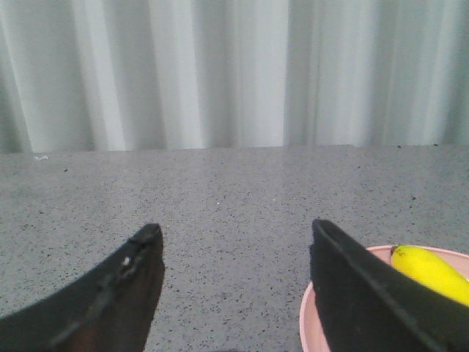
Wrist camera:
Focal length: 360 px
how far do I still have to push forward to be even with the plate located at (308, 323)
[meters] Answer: 0.112 m
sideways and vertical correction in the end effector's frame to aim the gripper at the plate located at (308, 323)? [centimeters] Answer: Right 5.6 cm / down 13.4 cm
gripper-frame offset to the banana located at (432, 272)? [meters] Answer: Right 0.154 m / down 0.106 m / forward 0.134 m
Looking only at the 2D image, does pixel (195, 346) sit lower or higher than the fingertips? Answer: Lower
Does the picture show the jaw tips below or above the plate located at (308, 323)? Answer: Above
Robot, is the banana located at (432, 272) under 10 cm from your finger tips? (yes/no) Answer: No
